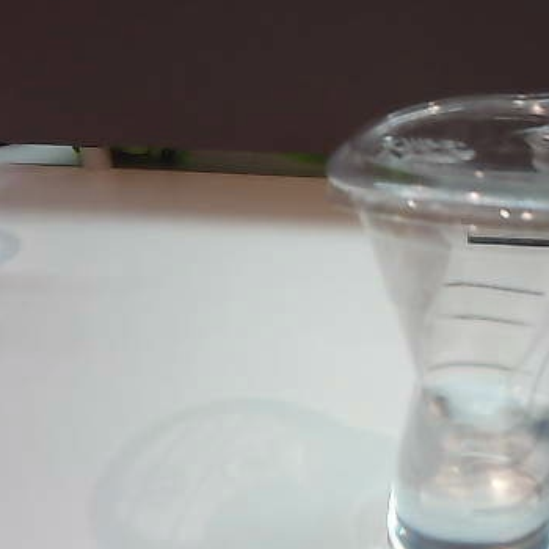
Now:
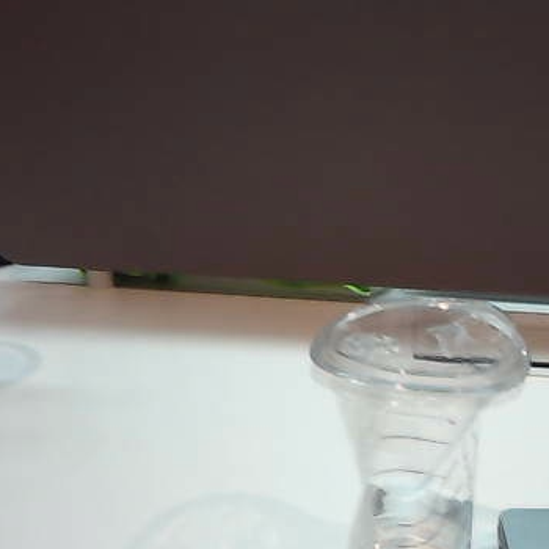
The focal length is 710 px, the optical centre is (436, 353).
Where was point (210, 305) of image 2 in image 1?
[224, 185]
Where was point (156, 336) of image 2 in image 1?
[158, 219]
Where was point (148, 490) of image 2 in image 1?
[138, 395]
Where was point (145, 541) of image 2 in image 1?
[130, 460]
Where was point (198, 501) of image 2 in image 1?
[201, 408]
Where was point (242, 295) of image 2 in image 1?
[260, 175]
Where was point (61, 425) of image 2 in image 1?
[37, 319]
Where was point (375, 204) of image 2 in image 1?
[416, 52]
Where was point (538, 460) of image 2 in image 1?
out of view
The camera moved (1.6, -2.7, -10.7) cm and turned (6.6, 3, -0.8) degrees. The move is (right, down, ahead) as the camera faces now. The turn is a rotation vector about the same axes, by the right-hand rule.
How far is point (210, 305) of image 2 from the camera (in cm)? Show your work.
Match in image 1: (224, 185)
Lens distortion: small
Without the rotation = (224, 185) rotated by (-6.6, -3, 0.8) degrees = (189, 264)
Shift in y = 264 - 305 = -41 px
Pixels from centre = 264 - 353 = -89 px
Depth = (focal length * move down - pixels from centre * move ahead) / shift = (710 * (-2.7) - (-89) * (-10.7)) / (-41) = (-1917 - 952.3) / (-41) = -2869.3 / (-41) = 70.0 cm
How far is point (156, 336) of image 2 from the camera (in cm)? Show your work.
Match in image 1: (158, 219)
Lens distortion: small
Without the rotation = (158, 219) rotated by (-6.6, -3, 0.8) degrees = (120, 296)
Shift in y = 296 - 336 = -40 px
Pixels from centre = 296 - 353 = -57 px
Depth = (focal length * move down - pixels from centre * move ahead) / shift = (710 * (-2.7) - (-57) * (-10.7)) / (-40) = (-1917 - 609.9) / (-40) = -2526.9 / (-40) = 63.2 cm
